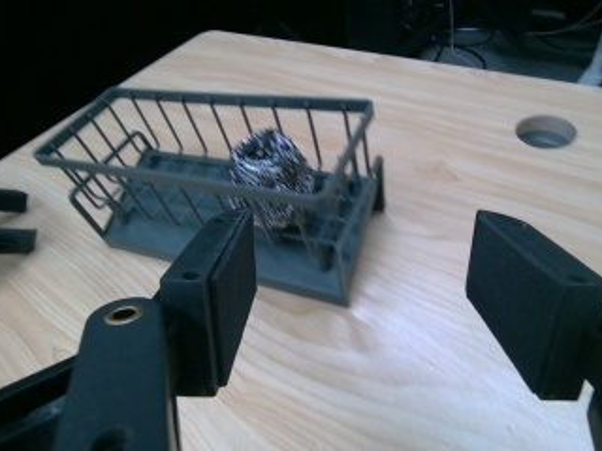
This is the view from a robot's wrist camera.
* **the point at [339, 273] camera distance:** 261 millimeters
* **distant one of the point at [335, 425], the point at [401, 183]:** the point at [401, 183]
* **d(the point at [503, 250], the point at [401, 183]):** 272 millimeters
* **range to the point at [503, 250]:** 82 millimeters
